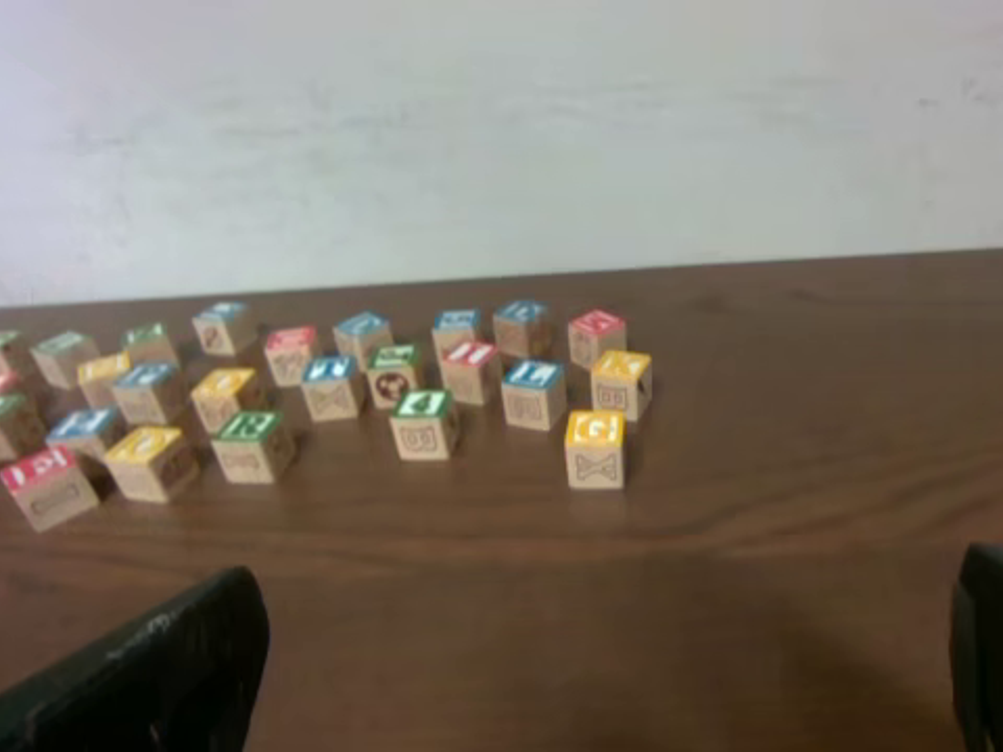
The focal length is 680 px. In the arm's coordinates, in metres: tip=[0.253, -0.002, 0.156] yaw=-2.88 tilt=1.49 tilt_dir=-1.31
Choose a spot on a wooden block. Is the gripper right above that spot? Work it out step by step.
Wooden block: at (47, 481)
Where the gripper would land: below the picture
Gap right in the picture ≈ -0.300 m
Gap up in the picture ≈ 0.215 m
Picture right, in the arm's axes = (cos(yaw), sin(yaw)) = (cos(-2.88), sin(-2.88)) = (-0.966, -0.259)
Picture up, in the arm's axes = (-sin(yaw), cos(yaw)) = (0.259, -0.966)
Move = gap right * picture right + gap up * picture up = -0.300 * (-0.966, -0.259) + 0.215 * (0.259, -0.966) = (0.345, -0.130) m
Goal = tip + move = (0.253, -0.002) + (0.345, -0.130) = (0.598, -0.132) m
Distance to move = sqrt(0.345^2 + (-0.130)^2) = 0.369 m
Lined up (within 0.02 m)? 0.369 >= 0.02, so no
